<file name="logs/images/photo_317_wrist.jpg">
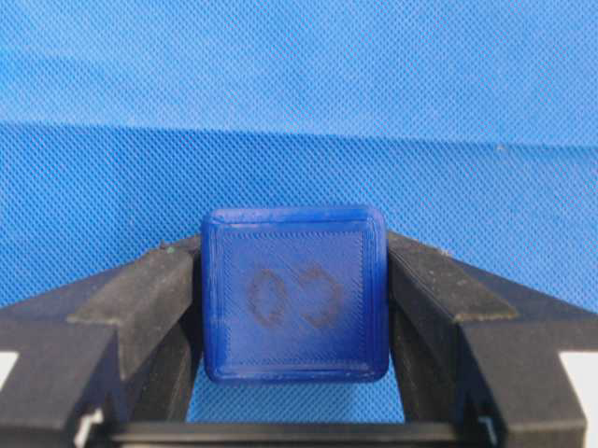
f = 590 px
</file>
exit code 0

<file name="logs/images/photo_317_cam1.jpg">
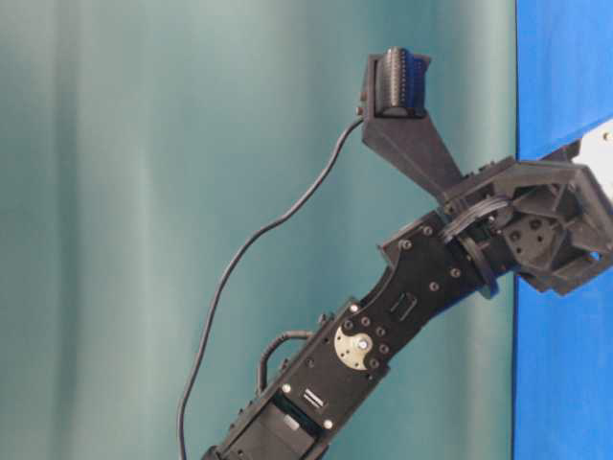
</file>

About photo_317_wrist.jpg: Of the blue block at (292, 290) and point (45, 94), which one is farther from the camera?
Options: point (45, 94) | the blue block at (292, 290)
point (45, 94)
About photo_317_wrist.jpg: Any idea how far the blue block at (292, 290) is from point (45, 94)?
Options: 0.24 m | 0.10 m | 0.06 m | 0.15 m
0.10 m
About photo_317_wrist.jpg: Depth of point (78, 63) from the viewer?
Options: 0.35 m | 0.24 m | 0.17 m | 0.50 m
0.17 m
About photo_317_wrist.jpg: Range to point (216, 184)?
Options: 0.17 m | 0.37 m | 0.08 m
0.17 m
